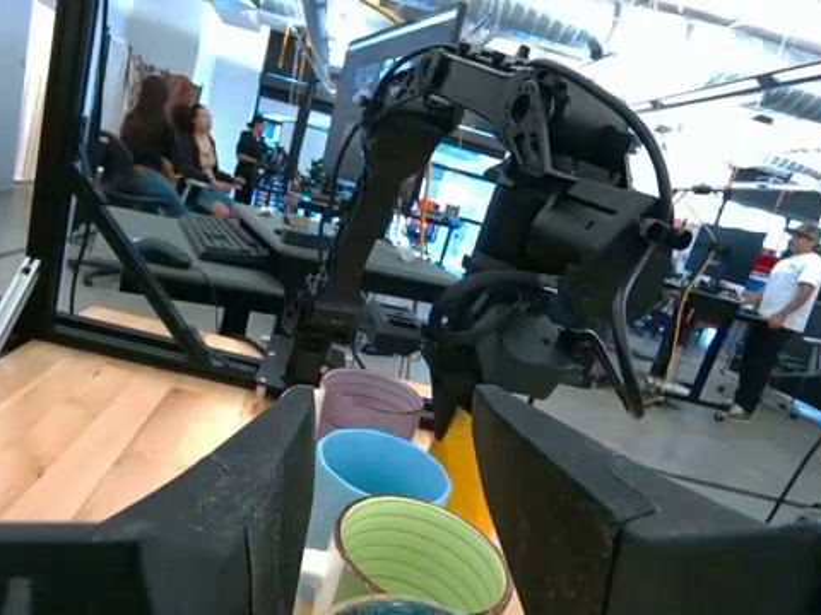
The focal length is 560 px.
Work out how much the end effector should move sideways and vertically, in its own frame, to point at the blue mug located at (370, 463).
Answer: Right 0.5 cm, down 18.0 cm.
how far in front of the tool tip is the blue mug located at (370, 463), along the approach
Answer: 22.8 cm.
